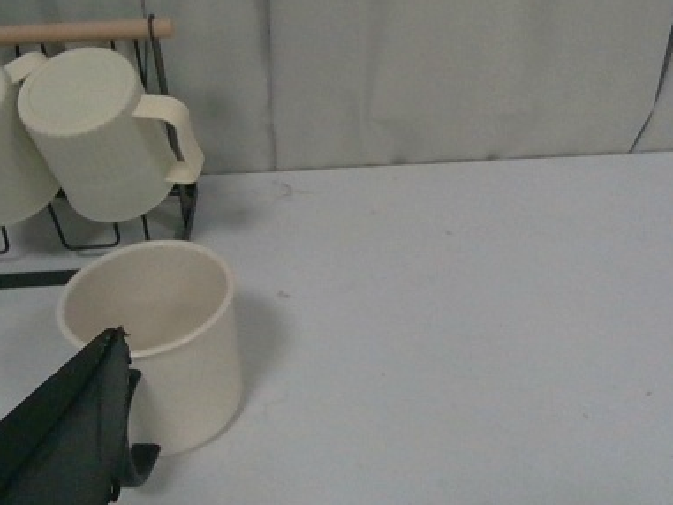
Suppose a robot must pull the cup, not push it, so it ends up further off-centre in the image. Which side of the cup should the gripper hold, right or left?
left
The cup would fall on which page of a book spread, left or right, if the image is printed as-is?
left
